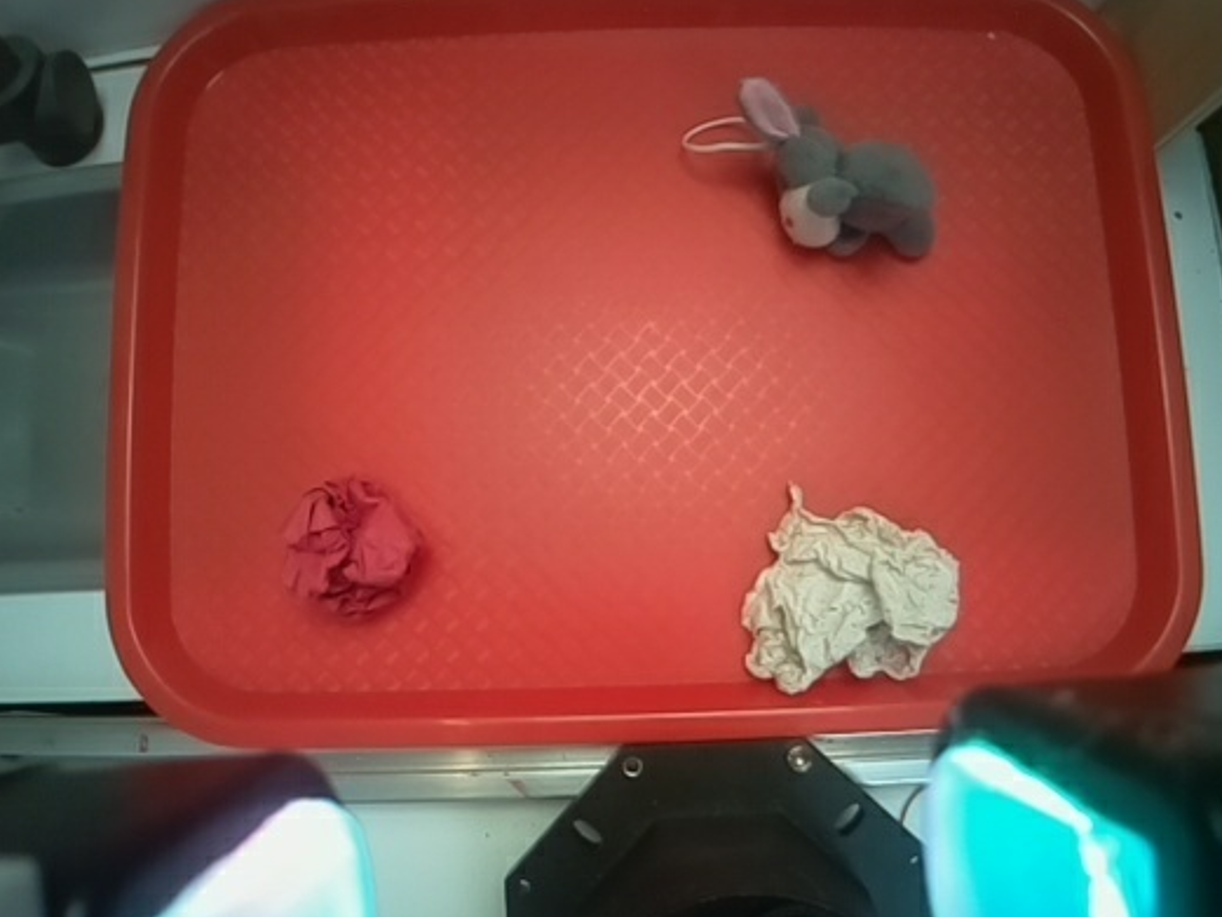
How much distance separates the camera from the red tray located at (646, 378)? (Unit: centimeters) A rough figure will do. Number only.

32

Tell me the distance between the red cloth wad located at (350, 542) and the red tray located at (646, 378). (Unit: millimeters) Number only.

133

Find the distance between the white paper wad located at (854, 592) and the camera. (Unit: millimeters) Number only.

300

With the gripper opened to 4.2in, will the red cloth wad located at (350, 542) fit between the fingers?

Yes.

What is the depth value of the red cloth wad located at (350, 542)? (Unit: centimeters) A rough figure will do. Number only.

30

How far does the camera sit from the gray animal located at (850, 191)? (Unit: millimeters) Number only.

302

